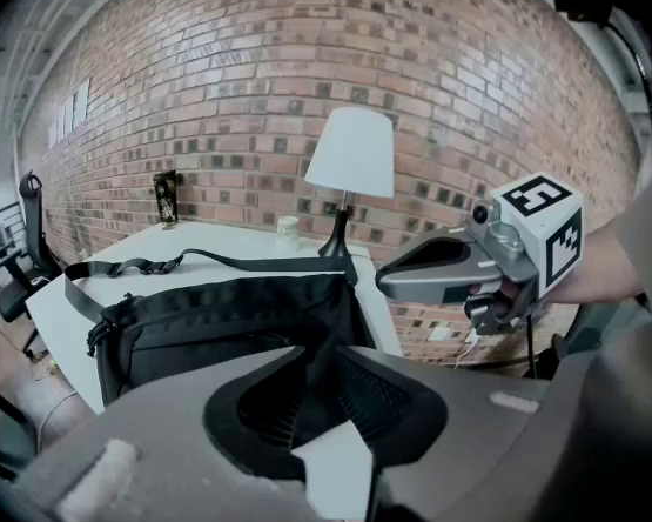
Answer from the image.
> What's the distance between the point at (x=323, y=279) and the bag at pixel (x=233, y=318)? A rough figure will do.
About 16 cm
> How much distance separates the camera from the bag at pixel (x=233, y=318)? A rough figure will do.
About 19 cm
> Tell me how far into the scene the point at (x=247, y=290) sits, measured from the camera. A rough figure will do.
About 24 cm
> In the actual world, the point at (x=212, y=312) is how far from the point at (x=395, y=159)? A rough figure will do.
About 58 cm
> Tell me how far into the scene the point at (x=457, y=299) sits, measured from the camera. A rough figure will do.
About 13 cm
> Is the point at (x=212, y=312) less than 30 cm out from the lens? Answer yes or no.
Yes
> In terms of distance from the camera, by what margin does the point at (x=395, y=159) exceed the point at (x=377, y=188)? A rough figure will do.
About 13 cm
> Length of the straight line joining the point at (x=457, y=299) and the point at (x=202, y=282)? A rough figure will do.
About 39 cm
